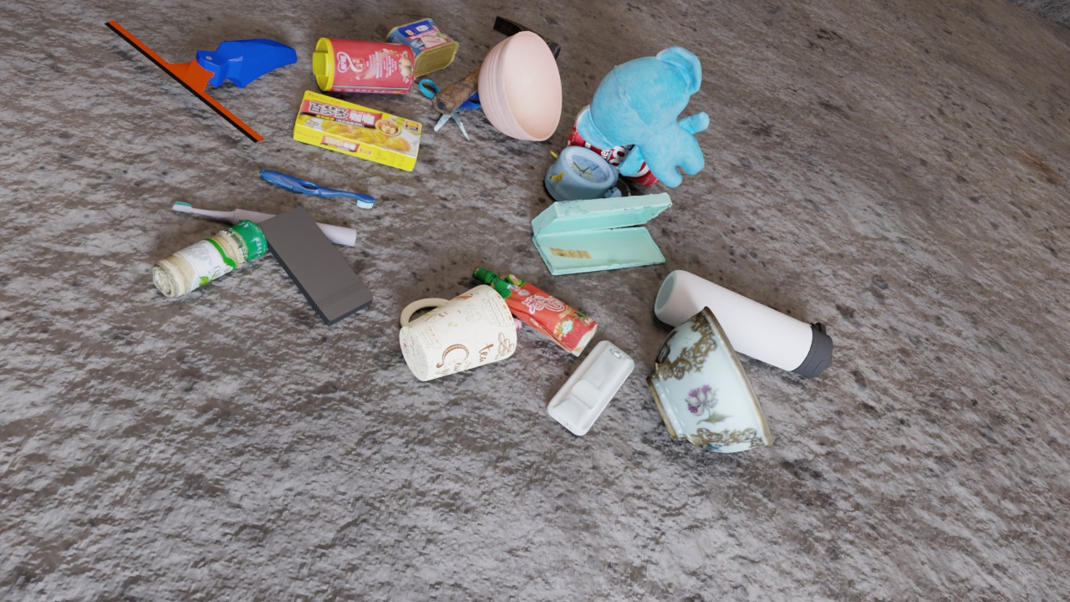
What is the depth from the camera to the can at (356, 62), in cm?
103.1
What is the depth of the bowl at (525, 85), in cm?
108.1
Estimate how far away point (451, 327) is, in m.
0.754
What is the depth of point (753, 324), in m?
0.938
